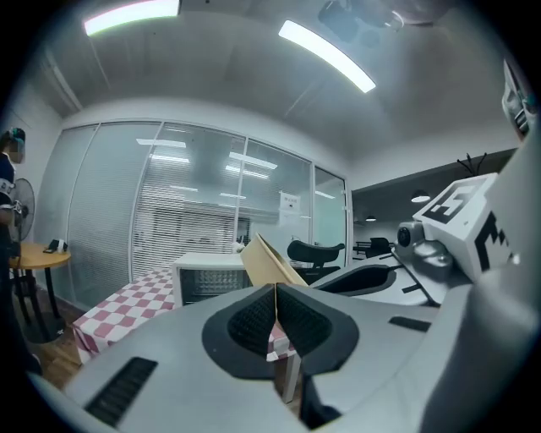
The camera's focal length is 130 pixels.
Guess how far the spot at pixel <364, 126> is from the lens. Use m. 1.89 metres or so.
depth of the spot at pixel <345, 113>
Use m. About 1.79 metres from the camera.
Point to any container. <266, 262>
